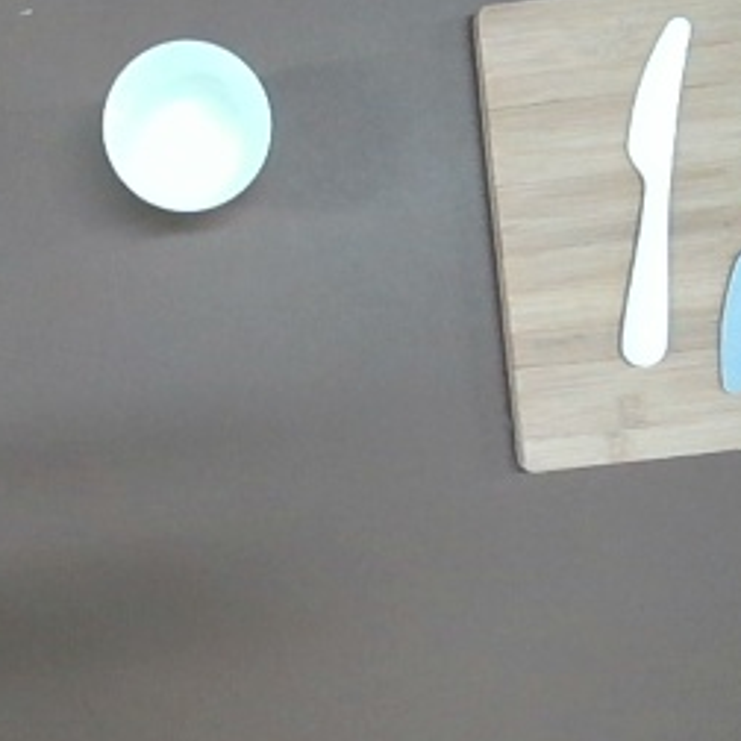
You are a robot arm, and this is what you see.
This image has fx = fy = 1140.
What's the minimum gripper opening that fits around the cup? Use a full sentence.
Answer: Edge to edge, the cup spans 0.078 metres.
